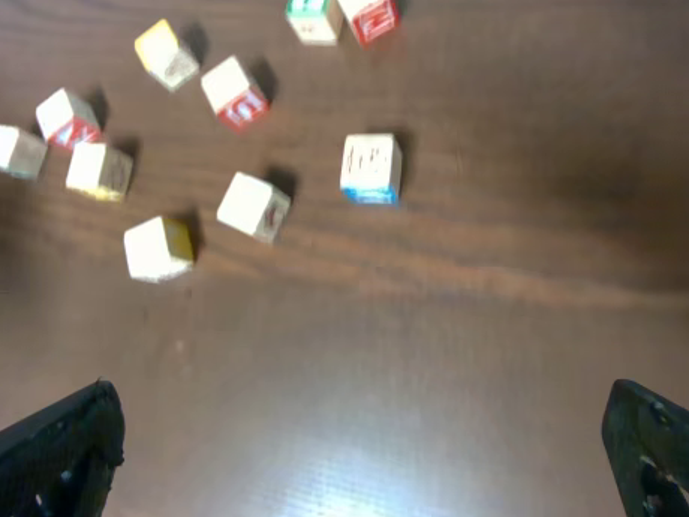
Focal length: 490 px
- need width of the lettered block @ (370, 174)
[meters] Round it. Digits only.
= 0.03
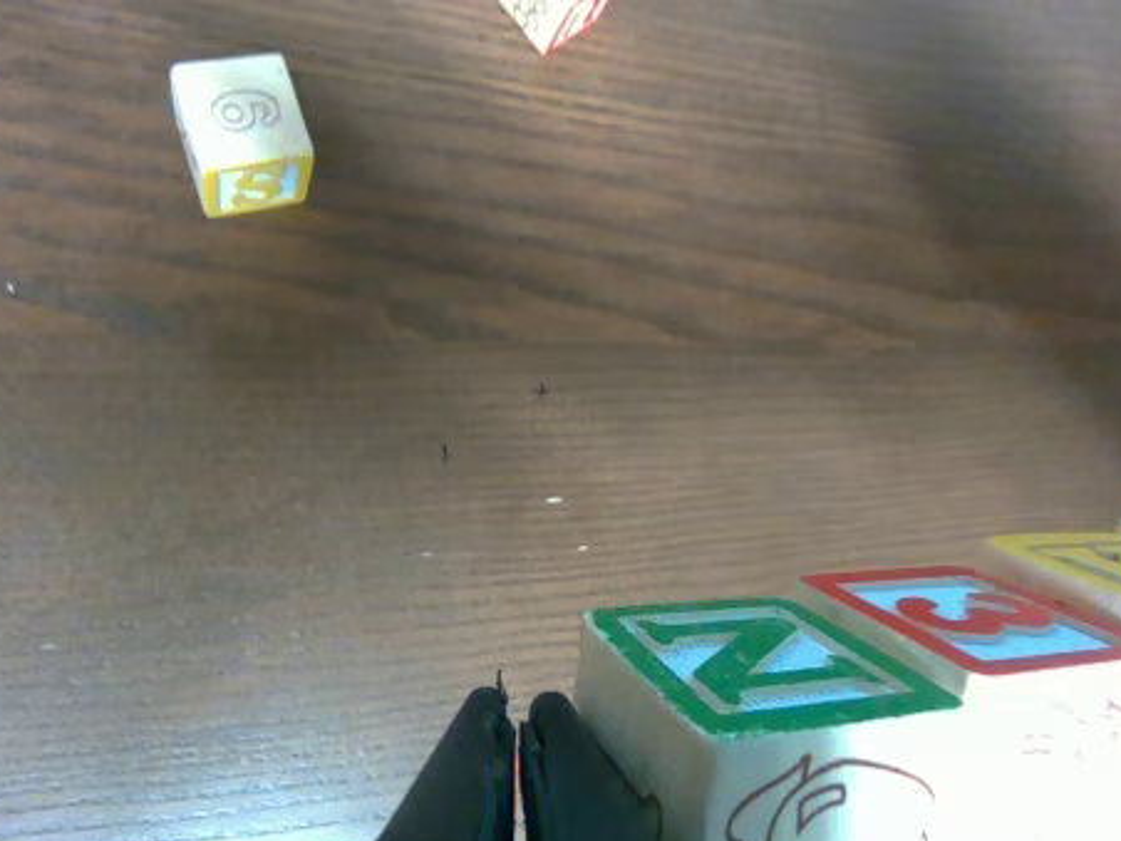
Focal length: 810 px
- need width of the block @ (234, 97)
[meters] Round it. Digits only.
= 0.03
